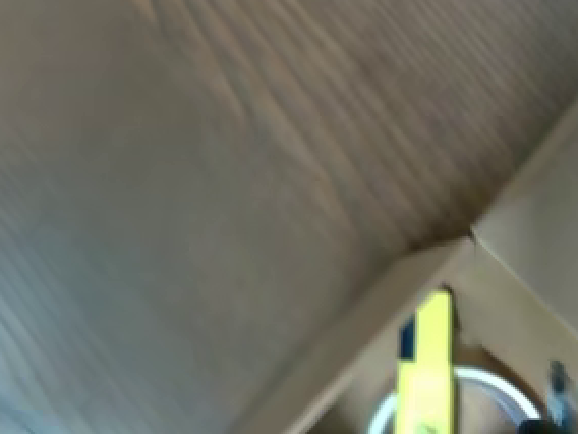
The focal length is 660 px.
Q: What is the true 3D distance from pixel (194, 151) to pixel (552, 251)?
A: 19.6 cm
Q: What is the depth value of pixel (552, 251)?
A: 36.9 cm
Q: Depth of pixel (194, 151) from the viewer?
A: 35.3 cm
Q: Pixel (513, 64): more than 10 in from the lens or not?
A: yep
